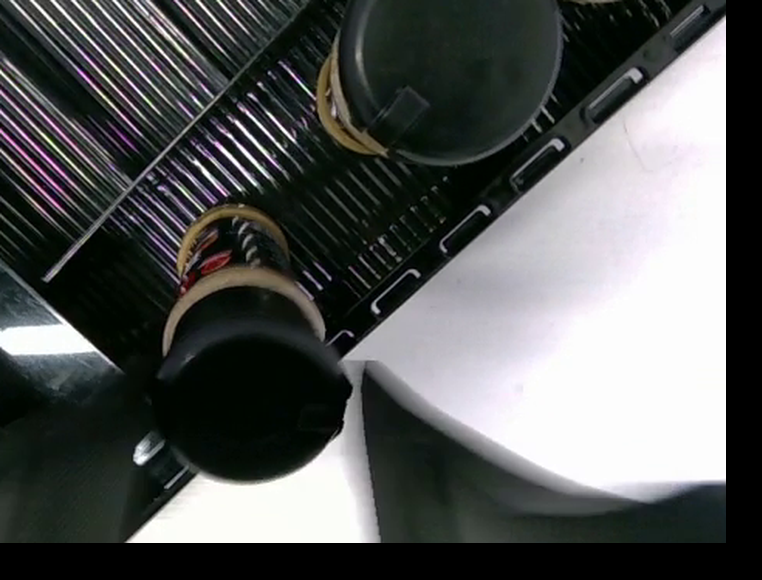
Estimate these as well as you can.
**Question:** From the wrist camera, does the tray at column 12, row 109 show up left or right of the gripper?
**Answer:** left

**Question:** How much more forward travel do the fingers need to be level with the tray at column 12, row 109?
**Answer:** 0.102 metres

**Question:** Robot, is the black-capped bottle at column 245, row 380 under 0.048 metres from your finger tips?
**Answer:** yep

